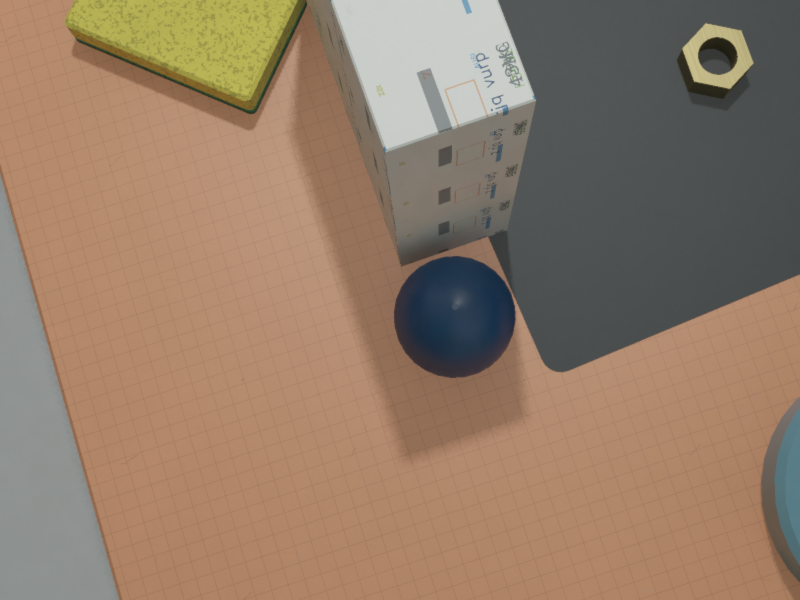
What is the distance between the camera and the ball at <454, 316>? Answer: 0.626 metres
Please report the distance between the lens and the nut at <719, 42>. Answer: 0.696 metres
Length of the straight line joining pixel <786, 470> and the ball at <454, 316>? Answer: 0.174 metres
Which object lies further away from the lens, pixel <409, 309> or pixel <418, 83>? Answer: pixel <409, 309>
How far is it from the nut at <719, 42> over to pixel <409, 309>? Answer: 0.222 metres
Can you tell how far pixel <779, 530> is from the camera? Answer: 0.638 metres
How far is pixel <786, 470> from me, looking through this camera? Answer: 0.633 metres
